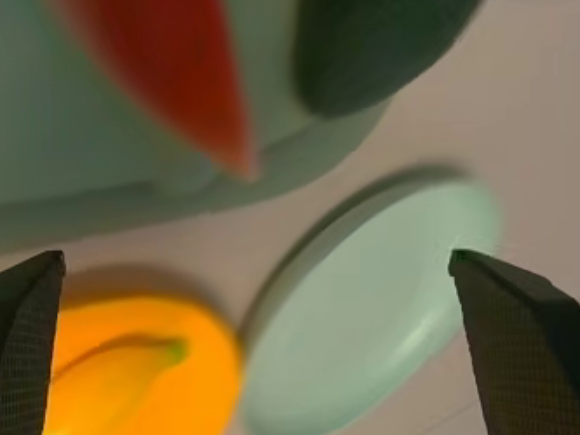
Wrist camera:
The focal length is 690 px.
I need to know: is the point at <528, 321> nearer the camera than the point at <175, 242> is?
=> Yep
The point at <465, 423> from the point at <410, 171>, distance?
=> About 32.8cm
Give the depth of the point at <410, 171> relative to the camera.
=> About 36.4cm
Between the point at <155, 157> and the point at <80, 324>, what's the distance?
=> About 7.0cm
